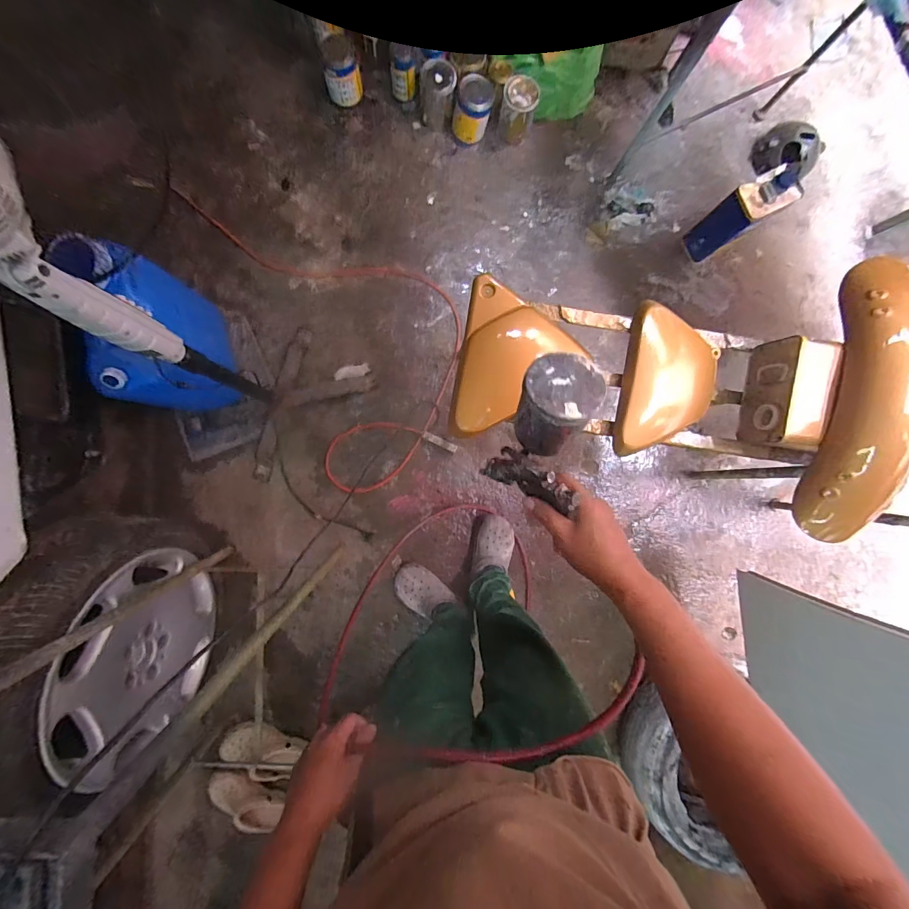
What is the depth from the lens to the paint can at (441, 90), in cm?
120.5
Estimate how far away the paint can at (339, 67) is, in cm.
120.1
